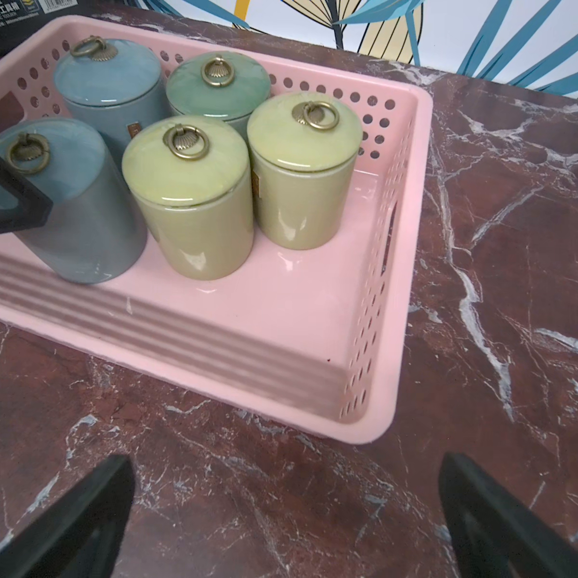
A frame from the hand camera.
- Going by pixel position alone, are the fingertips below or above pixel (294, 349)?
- below
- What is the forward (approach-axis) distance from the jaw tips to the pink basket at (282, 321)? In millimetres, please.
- about 150 millimetres
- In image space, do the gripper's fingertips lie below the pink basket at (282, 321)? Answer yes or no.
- yes
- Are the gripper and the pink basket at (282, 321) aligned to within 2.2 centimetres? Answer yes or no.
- no
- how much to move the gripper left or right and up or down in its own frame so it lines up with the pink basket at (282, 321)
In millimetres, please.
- left 4 millimetres / down 48 millimetres
